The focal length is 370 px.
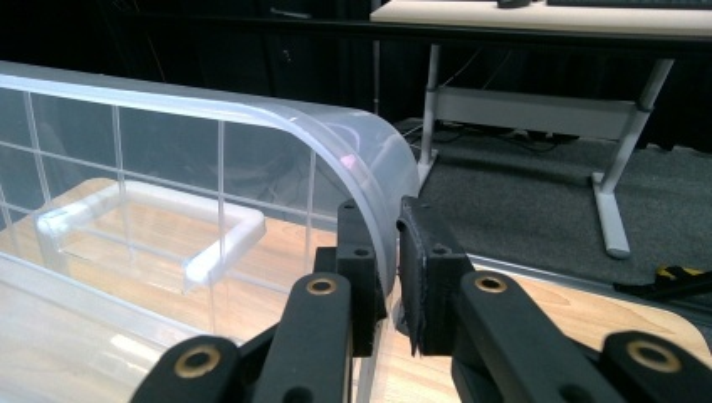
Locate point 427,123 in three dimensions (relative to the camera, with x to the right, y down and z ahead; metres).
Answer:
(0.309, -0.336, 1.569)

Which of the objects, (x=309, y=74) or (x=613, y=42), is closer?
(x=613, y=42)

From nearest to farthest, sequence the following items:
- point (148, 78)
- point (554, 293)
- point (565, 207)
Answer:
point (554, 293) < point (148, 78) < point (565, 207)

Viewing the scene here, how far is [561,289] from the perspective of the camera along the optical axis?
377 millimetres

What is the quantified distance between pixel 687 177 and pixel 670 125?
27.0 centimetres

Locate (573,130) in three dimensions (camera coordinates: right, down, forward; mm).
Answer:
(876, -288, 1459)

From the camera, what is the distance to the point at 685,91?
1595 millimetres

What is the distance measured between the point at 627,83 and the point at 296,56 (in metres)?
1.377

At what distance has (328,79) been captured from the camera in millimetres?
1931

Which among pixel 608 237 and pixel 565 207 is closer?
pixel 608 237

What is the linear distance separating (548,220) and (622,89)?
65.9cm

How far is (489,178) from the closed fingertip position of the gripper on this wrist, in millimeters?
1645

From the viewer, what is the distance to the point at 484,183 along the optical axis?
1.615m

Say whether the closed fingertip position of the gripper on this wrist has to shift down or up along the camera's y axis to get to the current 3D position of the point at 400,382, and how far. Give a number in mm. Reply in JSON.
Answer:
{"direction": "down", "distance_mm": 146}

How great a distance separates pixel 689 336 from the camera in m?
0.330

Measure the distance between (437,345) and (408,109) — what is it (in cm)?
206.7

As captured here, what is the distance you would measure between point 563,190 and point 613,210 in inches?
8.20

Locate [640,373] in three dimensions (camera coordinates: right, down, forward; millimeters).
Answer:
(40, 24, 50)

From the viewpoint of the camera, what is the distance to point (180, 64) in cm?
136.8

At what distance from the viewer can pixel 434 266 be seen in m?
0.075

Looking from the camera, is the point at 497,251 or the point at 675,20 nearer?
the point at 675,20

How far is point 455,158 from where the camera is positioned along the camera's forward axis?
178.4cm

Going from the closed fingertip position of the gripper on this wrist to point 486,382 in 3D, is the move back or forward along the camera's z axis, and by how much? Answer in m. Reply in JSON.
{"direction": "back", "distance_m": 0.045}

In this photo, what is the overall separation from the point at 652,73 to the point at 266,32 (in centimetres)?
131.3

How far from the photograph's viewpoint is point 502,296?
6.6 cm

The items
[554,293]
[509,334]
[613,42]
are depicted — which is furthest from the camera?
[613,42]

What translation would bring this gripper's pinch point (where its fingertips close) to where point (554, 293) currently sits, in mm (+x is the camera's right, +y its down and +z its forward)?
(197, 88, 262)
